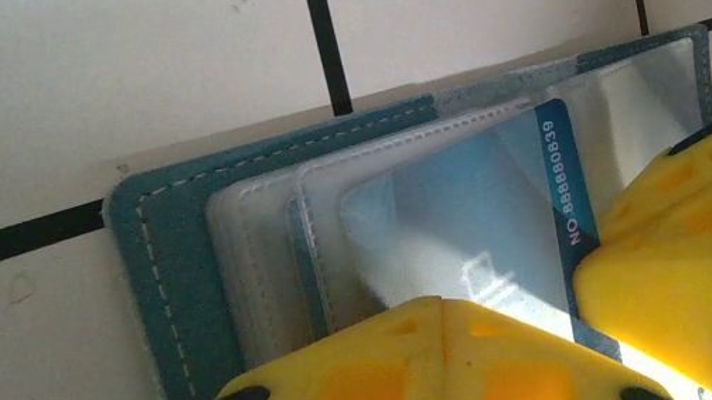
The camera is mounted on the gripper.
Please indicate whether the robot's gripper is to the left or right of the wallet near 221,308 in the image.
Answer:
Right.
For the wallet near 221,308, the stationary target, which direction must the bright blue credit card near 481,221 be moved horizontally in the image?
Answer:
Left.
